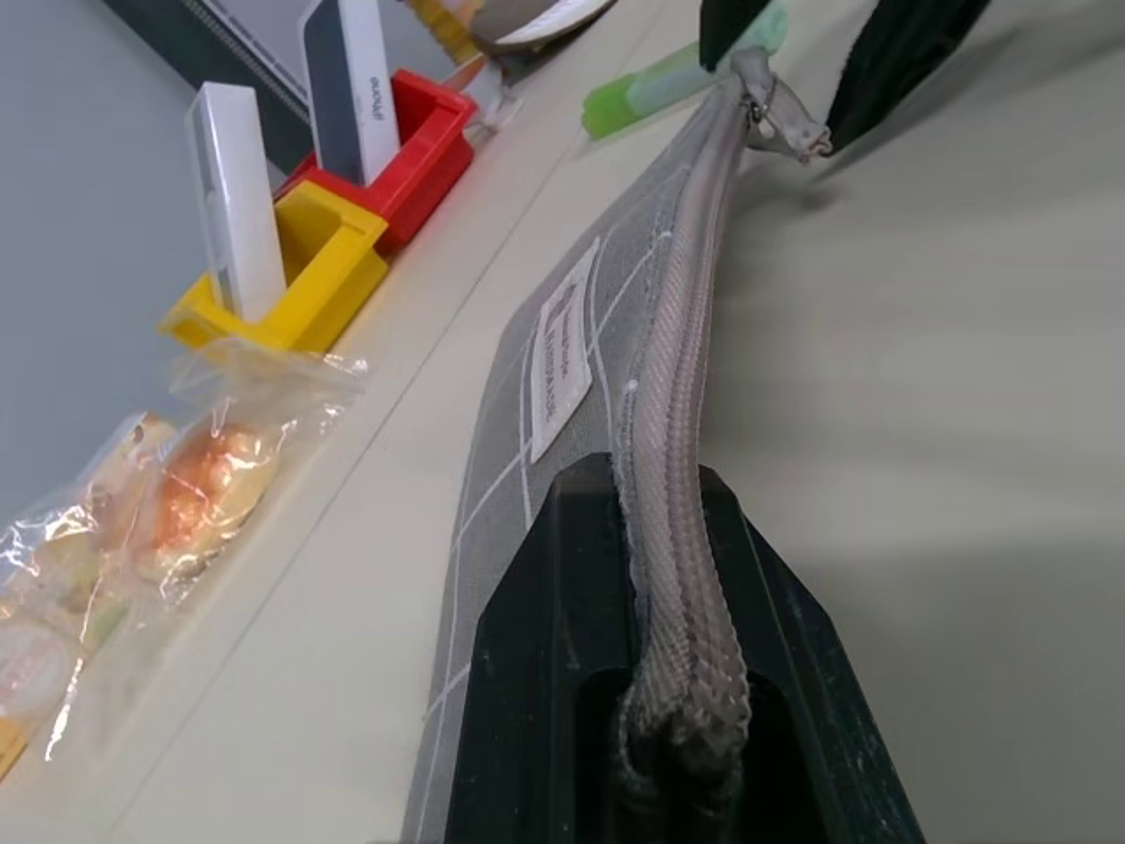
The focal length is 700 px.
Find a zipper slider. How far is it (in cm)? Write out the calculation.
Location: (783, 127)
Endpoints: (736, 75), (808, 162)
Size in the image = √((808 - 736)² + (162 - 75)²) = 113 px
Real size ≈ 2.8 cm
Depth = focal length · real size / size in the image = 700 · 2.8 / 113 = 17.3 cm
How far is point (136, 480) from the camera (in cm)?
38.3
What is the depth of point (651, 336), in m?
0.09
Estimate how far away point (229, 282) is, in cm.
48.7
